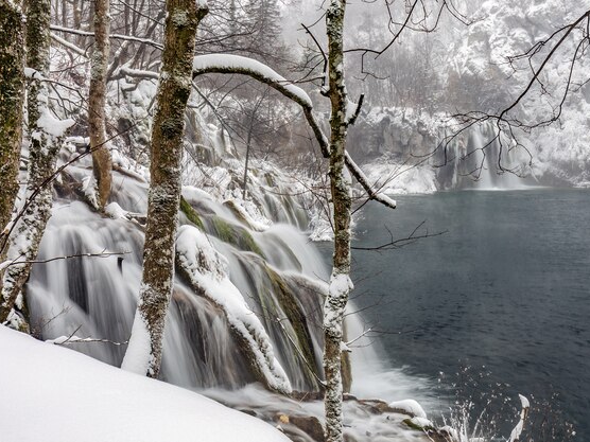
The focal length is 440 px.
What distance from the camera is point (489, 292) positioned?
57.3ft

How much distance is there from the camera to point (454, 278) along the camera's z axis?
62.2 feet

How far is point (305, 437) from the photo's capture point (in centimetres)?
549

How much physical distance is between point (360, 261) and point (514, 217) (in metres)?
17.1

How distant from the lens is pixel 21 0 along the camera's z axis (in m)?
2.95

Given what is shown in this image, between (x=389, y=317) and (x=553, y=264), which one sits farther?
(x=553, y=264)

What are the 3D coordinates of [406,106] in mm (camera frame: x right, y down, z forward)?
(15950, -16339, 62763)

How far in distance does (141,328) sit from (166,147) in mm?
1206

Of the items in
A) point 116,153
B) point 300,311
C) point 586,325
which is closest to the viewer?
point 300,311

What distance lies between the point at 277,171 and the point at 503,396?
52.9 feet

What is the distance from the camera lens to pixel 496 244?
943 inches

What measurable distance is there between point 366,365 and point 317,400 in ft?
17.8

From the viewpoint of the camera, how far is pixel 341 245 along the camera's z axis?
3.21 metres

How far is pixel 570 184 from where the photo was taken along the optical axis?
56686 millimetres

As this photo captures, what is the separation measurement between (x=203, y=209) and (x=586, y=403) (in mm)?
9938

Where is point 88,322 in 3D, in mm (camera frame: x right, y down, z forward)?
(-2716, 1340, 5741)

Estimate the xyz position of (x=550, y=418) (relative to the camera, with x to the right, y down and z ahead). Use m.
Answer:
(5.60, 4.33, 9.70)

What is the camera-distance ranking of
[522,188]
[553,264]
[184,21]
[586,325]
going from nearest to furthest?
[184,21] < [586,325] < [553,264] < [522,188]

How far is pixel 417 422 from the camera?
23.2ft

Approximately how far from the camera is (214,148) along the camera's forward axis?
2055 cm

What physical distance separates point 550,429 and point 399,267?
1120 centimetres

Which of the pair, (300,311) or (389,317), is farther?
(389,317)

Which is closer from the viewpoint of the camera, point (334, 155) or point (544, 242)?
point (334, 155)
